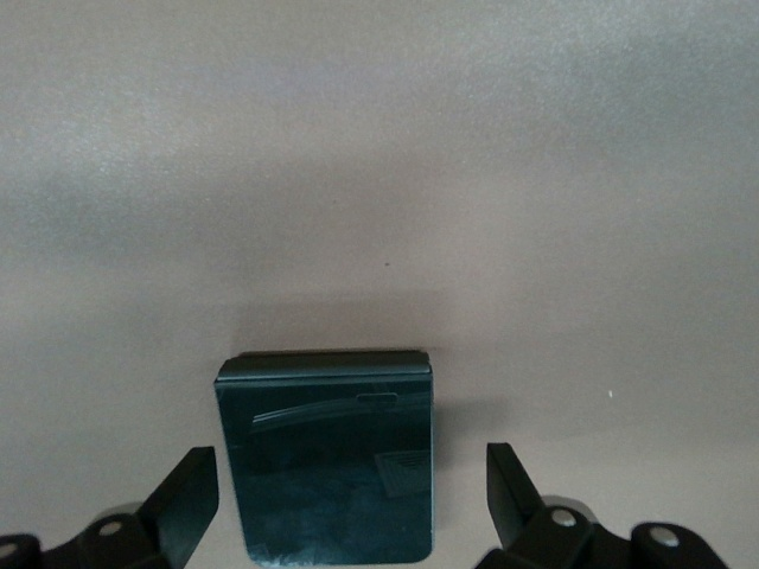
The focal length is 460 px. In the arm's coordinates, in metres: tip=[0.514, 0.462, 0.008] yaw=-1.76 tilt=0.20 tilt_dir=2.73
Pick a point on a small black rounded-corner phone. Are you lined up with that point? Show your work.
Small black rounded-corner phone: pixel (329, 456)
Where the gripper would land: (352, 453)
Gap right in the image ≈ -0.006 m
Gap up in the image ≈ 0.006 m
Image right, in the arm's axes = (cos(yaw), sin(yaw)) = (cos(-1.76), sin(-1.76)) = (-0.188, -0.982)
Image up, in the arm's axes = (-sin(yaw), cos(yaw)) = (0.982, -0.188)
Move = gap right * image right + gap up * image up = -0.006 * (-0.188, -0.982) + 0.006 * (0.982, -0.188) = (0.007, 0.005) m
New position = tip + move = (0.514, 0.462) + (0.007, 0.005) = (0.521, 0.467) m
Length of the move = sqrt(0.007^2 + 0.005^2) = 0.009 m
Lined up (within 0.02 m)? 0.009 < 0.02, so yes
